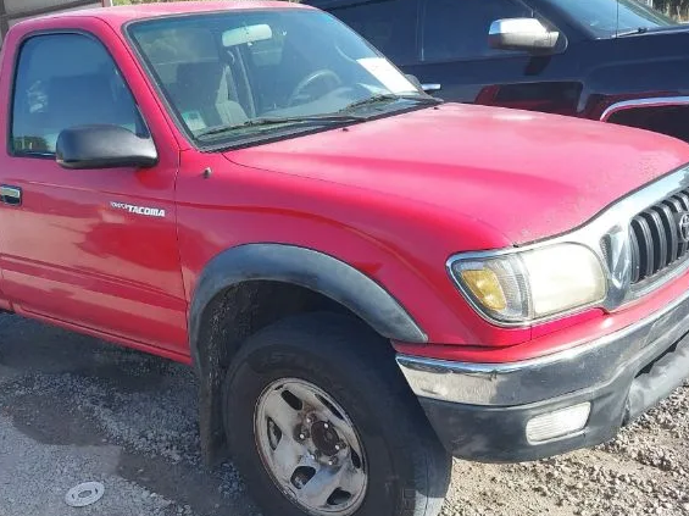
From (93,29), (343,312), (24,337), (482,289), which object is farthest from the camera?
(24,337)

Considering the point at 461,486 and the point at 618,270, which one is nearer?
the point at 618,270

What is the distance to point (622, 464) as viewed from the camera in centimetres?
333

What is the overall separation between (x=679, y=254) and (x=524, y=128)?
0.76 metres

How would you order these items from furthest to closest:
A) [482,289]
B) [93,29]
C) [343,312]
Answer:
1. [93,29]
2. [343,312]
3. [482,289]

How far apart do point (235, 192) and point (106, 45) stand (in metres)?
1.04

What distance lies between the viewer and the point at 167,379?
14.7 feet

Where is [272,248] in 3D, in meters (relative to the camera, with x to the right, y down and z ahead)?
(-0.24, -0.03, 2.62)

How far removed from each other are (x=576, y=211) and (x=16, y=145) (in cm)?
259

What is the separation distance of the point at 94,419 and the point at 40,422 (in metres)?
0.29

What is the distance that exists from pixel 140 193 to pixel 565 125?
5.65ft

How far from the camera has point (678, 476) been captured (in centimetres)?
321

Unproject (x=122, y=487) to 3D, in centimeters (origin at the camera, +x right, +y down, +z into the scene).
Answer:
(-97, 100, 338)

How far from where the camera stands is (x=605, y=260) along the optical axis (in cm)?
245

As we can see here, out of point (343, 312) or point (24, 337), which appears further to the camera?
point (24, 337)

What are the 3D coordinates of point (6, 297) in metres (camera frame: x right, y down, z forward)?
(-1.72, 0.20, 3.95)

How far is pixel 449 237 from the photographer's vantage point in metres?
2.31

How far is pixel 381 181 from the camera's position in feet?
8.48

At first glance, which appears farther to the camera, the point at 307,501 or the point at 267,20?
the point at 267,20

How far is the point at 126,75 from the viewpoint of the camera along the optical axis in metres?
3.18

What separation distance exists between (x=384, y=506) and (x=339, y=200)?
1.00 metres

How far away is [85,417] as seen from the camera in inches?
161

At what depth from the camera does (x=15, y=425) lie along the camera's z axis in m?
4.05
